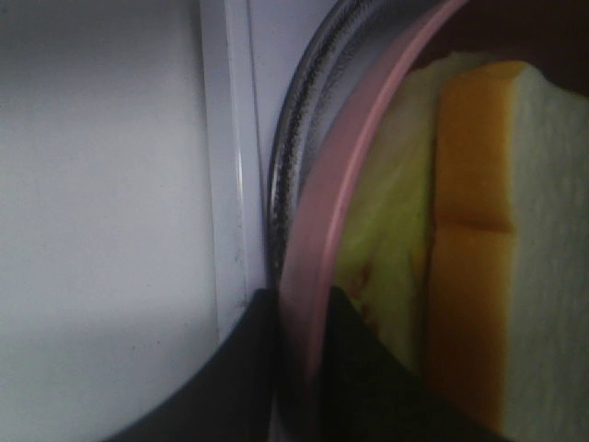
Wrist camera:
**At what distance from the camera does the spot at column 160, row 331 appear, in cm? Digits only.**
18.5

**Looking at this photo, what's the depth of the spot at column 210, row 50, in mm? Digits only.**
177

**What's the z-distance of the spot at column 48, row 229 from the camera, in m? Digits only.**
0.170

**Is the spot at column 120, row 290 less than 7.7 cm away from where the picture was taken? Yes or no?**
no

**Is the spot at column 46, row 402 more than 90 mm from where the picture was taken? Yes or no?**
yes

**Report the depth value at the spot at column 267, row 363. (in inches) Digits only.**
3.4

